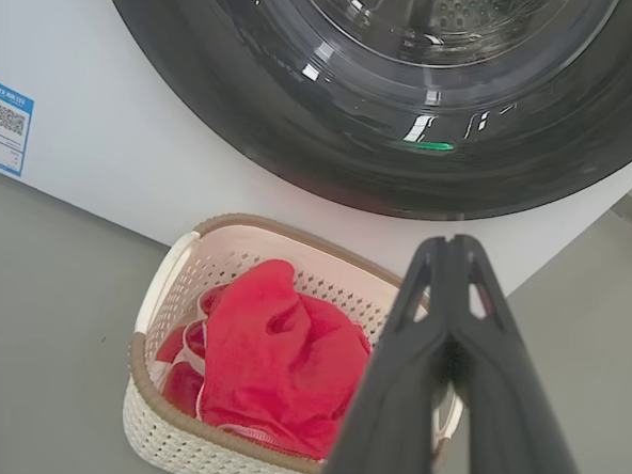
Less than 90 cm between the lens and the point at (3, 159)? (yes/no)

yes

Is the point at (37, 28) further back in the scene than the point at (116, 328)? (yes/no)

no

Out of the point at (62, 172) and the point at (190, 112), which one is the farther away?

The point at (62, 172), by depth.

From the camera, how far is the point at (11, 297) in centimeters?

It's 54.0 cm away.

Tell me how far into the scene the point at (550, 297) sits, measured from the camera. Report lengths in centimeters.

Estimated at 99.2 cm.

